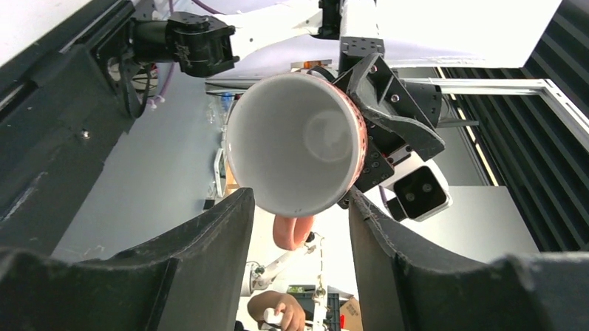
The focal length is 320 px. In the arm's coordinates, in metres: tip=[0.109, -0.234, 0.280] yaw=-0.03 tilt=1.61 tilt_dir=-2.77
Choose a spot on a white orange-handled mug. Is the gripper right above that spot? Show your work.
White orange-handled mug: pixel (296, 133)
Where the gripper would land: (280, 194)
Error right in the picture ≈ -0.028 m (as if seen from straight overhead; perspective puts the point's pixel right of the landing spot)
Error up in the picture ≈ -0.018 m (as if seen from straight overhead; perspective puts the point's pixel above the landing spot)
Picture right, in the arm's axes = (cos(yaw), sin(yaw)) = (cos(-0.03), sin(-0.03)) = (1.000, -0.030)
Picture up, in the arm's axes = (-sin(yaw), cos(yaw)) = (0.030, 1.000)
Move = error right · picture right + error up · picture up = -0.028 · (1.000, -0.030) + (-0.018) · (0.030, 1.000) = (-0.029, -0.017) m
Goal = tip + move = (0.109, -0.234) + (-0.029, -0.017) = (0.080, -0.251) m
Length of the move = √((-0.029)² + (-0.017)²) = 0.034 m
Lined up (within 0.02 m)? 0.034 ≥ 0.02, so no
